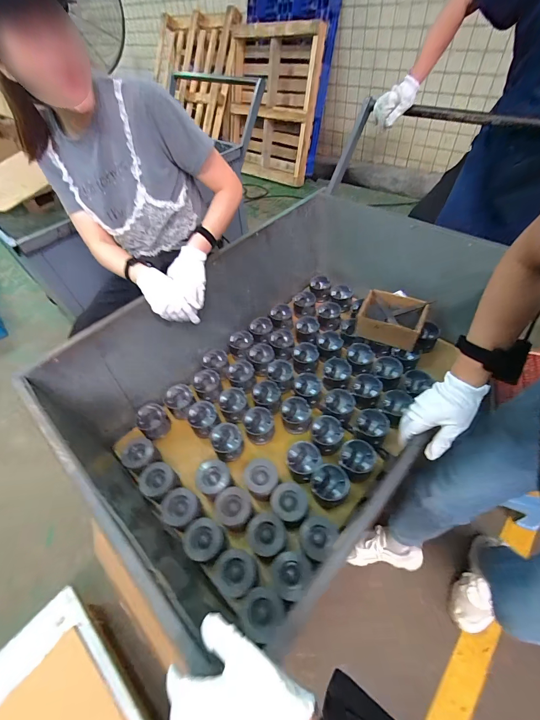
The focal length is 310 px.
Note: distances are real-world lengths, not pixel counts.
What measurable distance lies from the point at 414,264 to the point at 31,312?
6.850 ft

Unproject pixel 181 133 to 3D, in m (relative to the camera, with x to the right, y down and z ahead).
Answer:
(-0.208, -0.531, 0.722)

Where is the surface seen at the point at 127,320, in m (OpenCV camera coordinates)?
(-0.371, -0.103, 0.804)

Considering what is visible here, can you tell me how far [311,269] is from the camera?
1.283 meters

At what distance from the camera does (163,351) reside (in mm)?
970

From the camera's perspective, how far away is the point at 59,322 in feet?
6.146

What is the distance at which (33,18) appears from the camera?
530mm

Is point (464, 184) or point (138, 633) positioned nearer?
point (138, 633)

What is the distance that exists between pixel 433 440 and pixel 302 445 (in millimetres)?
404

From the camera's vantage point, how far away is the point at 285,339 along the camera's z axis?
1.120 metres

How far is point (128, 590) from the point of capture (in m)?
0.964

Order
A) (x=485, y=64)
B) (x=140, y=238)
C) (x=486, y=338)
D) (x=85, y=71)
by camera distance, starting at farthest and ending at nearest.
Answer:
(x=485, y=64) → (x=140, y=238) → (x=85, y=71) → (x=486, y=338)

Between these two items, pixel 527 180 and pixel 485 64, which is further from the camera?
pixel 485 64

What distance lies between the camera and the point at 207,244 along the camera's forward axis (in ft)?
2.829

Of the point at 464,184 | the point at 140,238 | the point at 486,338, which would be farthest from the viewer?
the point at 464,184

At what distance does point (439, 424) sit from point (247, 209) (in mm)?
2219

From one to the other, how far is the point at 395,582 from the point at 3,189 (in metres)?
2.162

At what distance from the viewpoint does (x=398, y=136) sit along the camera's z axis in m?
2.277

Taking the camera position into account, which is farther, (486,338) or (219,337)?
(219,337)

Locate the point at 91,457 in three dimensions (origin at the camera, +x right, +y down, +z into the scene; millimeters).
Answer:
(-510, 279, 882)

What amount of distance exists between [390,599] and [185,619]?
0.817 m

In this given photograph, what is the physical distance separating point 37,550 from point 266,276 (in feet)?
3.946

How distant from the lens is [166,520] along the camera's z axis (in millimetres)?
750
